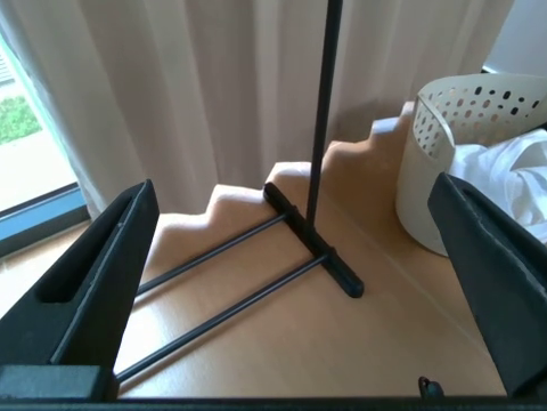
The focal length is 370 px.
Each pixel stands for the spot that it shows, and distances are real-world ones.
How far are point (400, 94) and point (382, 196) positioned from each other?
0.36m

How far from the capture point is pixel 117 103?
67.3 cm

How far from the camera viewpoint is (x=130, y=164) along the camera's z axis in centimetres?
76.0

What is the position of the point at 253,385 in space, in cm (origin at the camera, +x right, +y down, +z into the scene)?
(-4.1, 35.9, 74.5)

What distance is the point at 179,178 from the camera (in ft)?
2.83

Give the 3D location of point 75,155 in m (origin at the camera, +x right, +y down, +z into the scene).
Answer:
(-0.355, -0.089, 0.662)

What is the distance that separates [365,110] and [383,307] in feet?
1.97

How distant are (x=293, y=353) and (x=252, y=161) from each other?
481 millimetres

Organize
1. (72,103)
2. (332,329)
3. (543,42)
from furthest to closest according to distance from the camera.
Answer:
(543,42)
(332,329)
(72,103)

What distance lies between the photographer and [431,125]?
2.503 ft

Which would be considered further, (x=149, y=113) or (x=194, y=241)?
(x=194, y=241)

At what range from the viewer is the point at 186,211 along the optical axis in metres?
0.99

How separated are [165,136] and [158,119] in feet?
0.14

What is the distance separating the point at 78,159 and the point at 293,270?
53.3 cm

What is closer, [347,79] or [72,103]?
[72,103]

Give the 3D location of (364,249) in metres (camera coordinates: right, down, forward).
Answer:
(0.231, 0.112, 0.968)

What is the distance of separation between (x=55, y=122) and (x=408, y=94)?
3.320ft

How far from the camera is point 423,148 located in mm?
796

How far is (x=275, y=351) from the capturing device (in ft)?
2.60

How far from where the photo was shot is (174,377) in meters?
0.76

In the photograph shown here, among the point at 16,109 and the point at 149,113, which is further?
the point at 16,109

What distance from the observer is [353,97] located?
1.10 meters

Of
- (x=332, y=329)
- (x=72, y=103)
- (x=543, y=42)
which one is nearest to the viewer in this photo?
(x=72, y=103)
